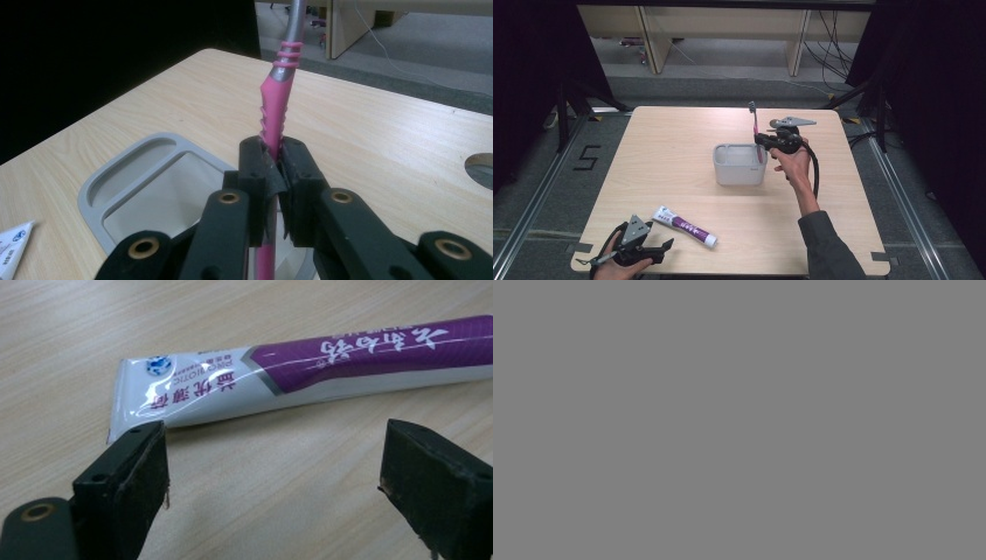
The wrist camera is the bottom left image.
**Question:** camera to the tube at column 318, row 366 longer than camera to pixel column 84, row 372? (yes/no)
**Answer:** no

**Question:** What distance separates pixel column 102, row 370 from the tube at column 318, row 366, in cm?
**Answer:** About 11.2 cm, straight-line.

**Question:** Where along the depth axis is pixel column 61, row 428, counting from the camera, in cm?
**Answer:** The depth is 14.5 cm.

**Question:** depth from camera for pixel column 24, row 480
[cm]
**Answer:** It's roughly 13.3 cm from the lens.

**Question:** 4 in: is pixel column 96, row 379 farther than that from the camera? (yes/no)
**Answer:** yes

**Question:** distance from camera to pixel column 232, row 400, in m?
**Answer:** The camera is 0.132 m from pixel column 232, row 400.

